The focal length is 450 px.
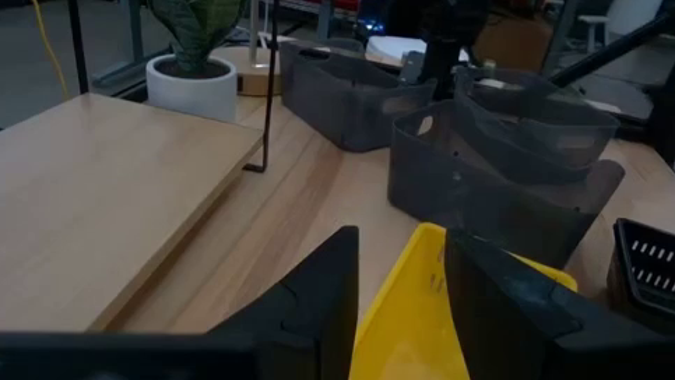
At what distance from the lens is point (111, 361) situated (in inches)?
1.39

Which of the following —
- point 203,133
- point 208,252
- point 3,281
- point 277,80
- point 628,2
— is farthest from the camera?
point 628,2

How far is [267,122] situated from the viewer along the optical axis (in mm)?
483

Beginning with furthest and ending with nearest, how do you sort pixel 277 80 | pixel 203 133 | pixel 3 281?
pixel 277 80, pixel 203 133, pixel 3 281

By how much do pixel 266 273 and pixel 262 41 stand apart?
0.480 metres

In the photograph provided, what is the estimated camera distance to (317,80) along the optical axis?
1.859ft

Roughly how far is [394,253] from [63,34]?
12.509 feet

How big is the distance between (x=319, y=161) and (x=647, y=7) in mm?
4148

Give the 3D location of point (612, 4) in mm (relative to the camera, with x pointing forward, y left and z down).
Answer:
(3374, -2184, -1470)

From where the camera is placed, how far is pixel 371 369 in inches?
10.90

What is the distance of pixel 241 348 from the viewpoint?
0.117 ft

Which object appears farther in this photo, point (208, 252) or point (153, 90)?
point (153, 90)

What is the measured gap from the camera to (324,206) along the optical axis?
1.488ft

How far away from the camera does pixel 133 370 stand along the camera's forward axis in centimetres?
3.5

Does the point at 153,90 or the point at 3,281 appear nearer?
the point at 3,281

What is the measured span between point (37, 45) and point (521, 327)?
402.3 centimetres

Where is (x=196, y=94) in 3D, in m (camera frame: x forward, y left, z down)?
(0.487, 0.149, -0.102)

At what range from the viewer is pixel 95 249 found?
313mm

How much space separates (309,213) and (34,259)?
0.715ft

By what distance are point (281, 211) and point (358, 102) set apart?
16.9cm

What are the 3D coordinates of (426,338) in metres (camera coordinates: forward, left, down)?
(0.324, -0.064, 0.106)

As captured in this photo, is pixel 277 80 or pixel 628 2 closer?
pixel 277 80

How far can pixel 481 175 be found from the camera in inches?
14.39
